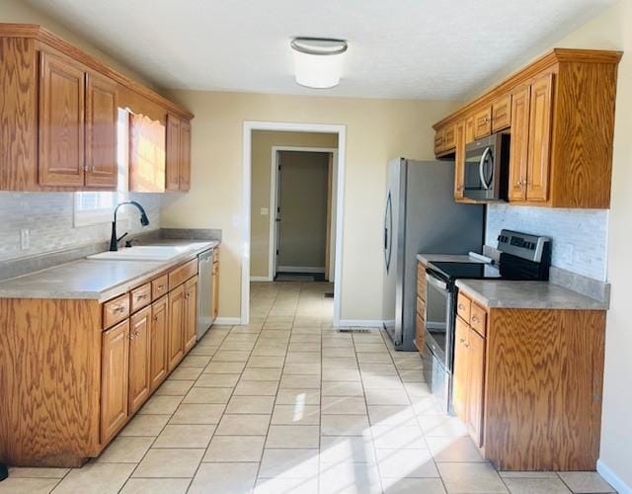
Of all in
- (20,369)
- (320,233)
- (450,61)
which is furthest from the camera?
(320,233)

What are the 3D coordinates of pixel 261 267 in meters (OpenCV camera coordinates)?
(-0.86, 0.32, 8.42)

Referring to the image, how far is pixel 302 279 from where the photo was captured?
8641 millimetres

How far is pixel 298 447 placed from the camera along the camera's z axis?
9.41 feet

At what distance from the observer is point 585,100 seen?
2.63m

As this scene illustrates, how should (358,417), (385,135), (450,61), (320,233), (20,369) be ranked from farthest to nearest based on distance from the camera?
(320,233) > (385,135) > (450,61) > (358,417) > (20,369)

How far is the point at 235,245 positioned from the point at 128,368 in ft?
8.58

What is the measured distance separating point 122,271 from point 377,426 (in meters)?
1.73

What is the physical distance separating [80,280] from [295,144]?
18.9ft

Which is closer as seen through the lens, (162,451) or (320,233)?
(162,451)

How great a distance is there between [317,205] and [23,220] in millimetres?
6620

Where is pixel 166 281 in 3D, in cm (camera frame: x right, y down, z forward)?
(-100, 23, 360)

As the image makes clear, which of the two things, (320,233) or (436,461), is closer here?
(436,461)

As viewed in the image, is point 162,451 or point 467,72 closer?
point 162,451

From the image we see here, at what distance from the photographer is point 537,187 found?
9.21ft

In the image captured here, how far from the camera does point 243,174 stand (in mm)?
5395

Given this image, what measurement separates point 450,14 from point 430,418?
235cm

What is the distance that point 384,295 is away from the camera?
5.36 metres

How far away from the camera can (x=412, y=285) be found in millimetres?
4633

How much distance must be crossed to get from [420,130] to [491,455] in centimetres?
353

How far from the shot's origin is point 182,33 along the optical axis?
3.46 m

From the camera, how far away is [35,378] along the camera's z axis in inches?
99.2

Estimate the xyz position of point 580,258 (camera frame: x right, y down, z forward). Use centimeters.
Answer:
(142, 6, 289)
